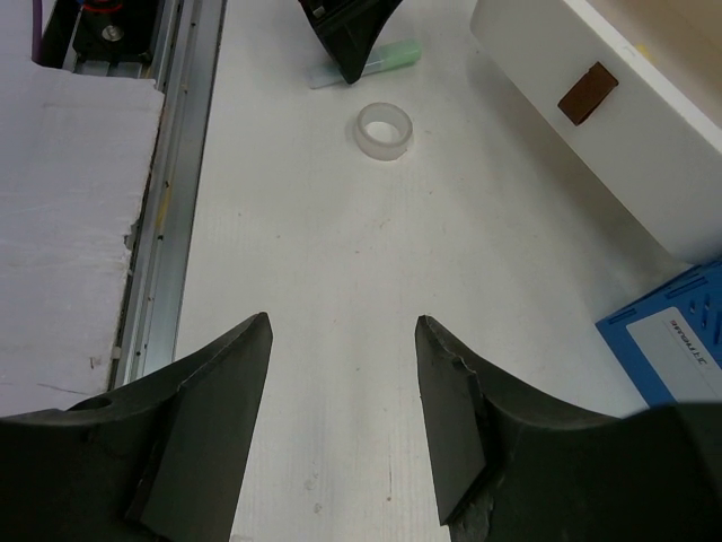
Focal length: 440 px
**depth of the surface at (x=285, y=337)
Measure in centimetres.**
I'd say 33.2 centimetres.

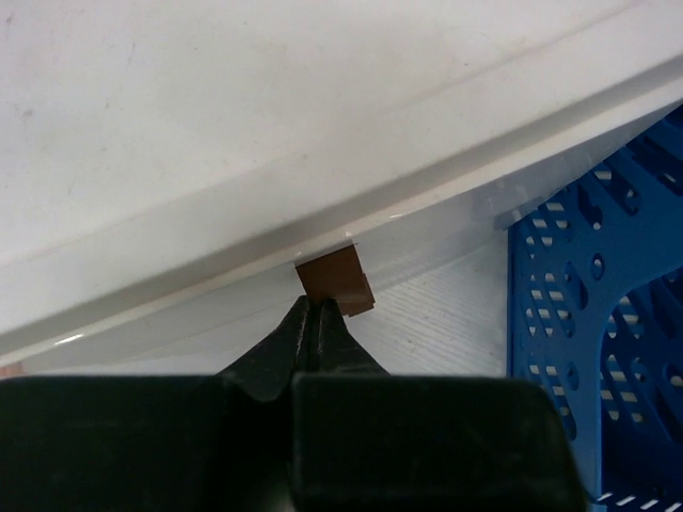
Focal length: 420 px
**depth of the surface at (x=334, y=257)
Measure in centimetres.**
I'd say 13.5 centimetres.

